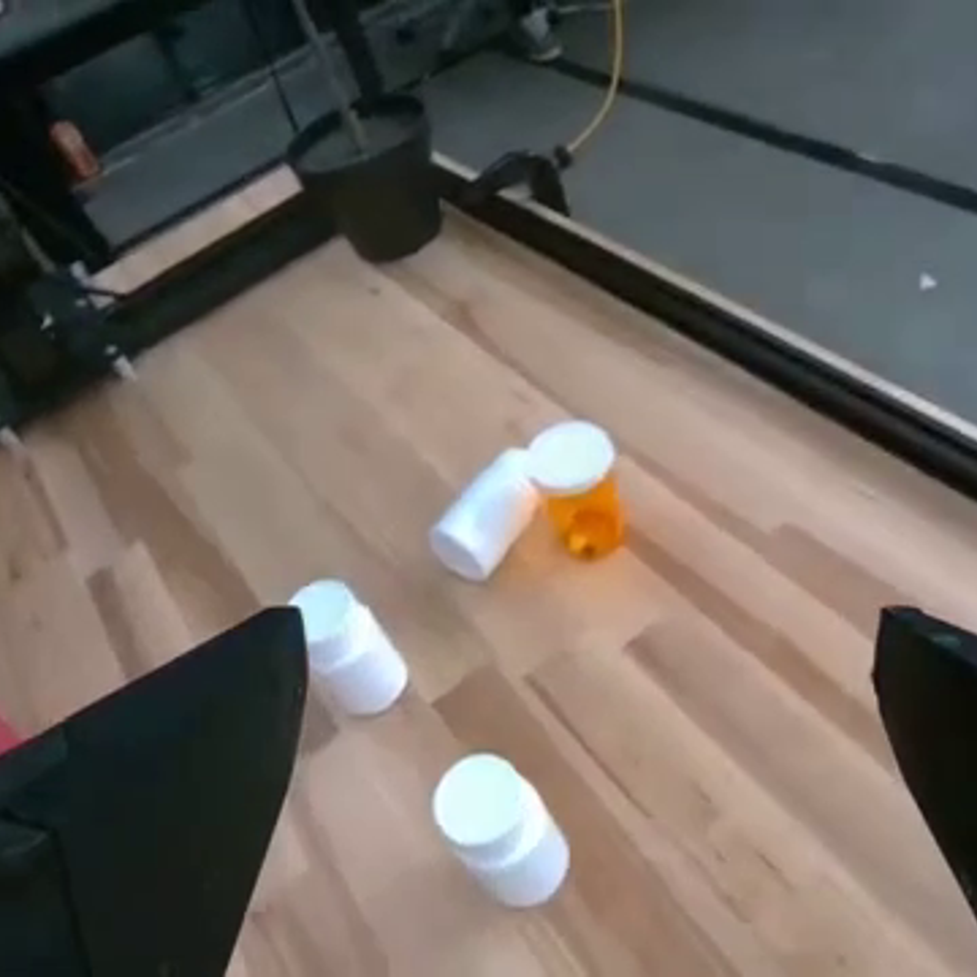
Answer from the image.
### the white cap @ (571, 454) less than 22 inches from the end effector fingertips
yes

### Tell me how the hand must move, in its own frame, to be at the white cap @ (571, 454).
0.6 inches to the right, then 3.4 inches down, then 13.0 inches forward

